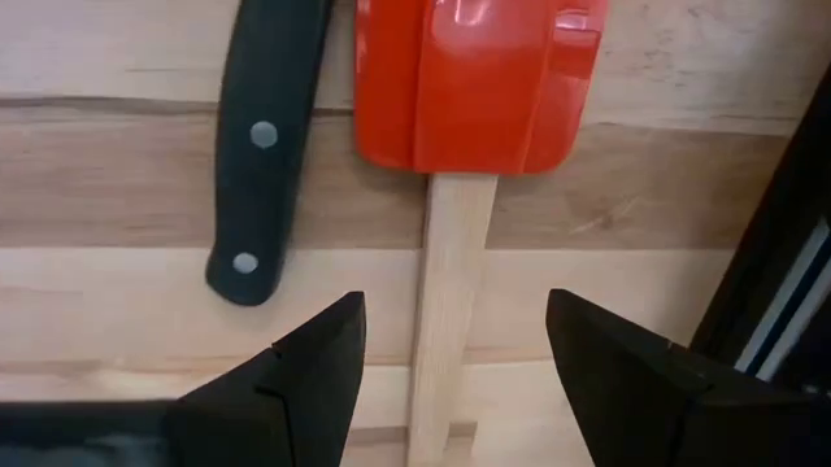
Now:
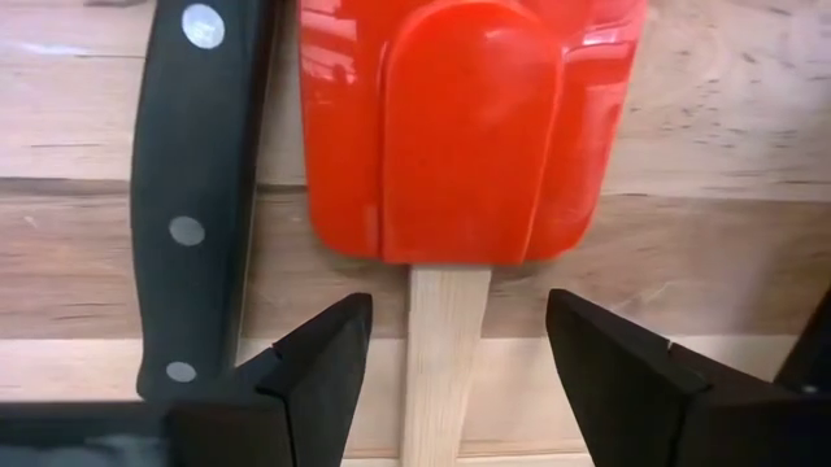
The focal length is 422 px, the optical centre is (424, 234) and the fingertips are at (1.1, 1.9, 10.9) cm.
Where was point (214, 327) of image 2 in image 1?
[273, 230]
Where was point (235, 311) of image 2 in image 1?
[288, 219]
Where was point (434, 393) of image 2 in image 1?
[445, 301]
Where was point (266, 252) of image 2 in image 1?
[315, 168]
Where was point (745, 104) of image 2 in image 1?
[692, 50]
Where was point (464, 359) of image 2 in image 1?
[470, 270]
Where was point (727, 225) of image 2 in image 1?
[680, 151]
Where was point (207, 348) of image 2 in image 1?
[267, 247]
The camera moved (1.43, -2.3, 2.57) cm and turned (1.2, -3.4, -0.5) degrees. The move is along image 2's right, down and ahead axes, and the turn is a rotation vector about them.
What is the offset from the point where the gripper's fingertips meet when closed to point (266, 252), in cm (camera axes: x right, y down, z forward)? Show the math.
Same point in image 1: (315, 168)
Lens distortion: small
Corrected for the turn = (315, 168) rotated by (-1.2, 3.4, 0.5) degrees = (342, 177)
Parallax in x = 342 - 266 = 76 px
Pixels from centre = 342 - 424 = -82 px
Depth = (focal length · move right - pixels from centre · move ahead) / parallax = (422 · 1.43 - (-82) · 2.57) / 76 = (603.46 - (-210.74)) / 76 = 814.2 / 76 = 10.7 cm
Right of the camera = (x - centre x) · depth / focal length = (266 - 424) · 10.7 / 422 = -4.0 cm
Down from the camera = (y - centre y) · depth / focal length = (252 - 234) · 10.7 / 422 = 0.5 cm
Offset = (right, down, depth) - fingertips = (-4.0, 0.5, 10.7) - (1.1, 1.9, 10.9) = (-5.1, -1.4, -0.2) cm
Between the fingers? no
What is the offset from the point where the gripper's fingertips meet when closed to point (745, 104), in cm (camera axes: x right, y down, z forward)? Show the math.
Same point in image 1: (692, 50)
Lens distortion: small
Corrected for the turn = (692, 50) rotated by (-1.2, 3.4, 0.5) degrees = (728, 56)
Parallax in y = 56 - 104 = -48 px
Pixels from centre = 56 - 234 = -178 px
Depth = (focal length · move down - pixels from centre · move ahead) / parallax = (422 · (-2.3) - (-178) · 2.57) / (-48) = (-970.6 - (-457.46)) / (-48) = -513.14 / (-48) = 10.7 cm
Right of the camera ≈ 8.3 cm
Down from the camera ≈ -3.3 cm
Offset = (right, down, depth) - fingertips = (8.3, -3.3, 10.7) - (1.1, 1.9, 10.9) = (7.2, -5.2, -0.2) cm
Between the fingers? no
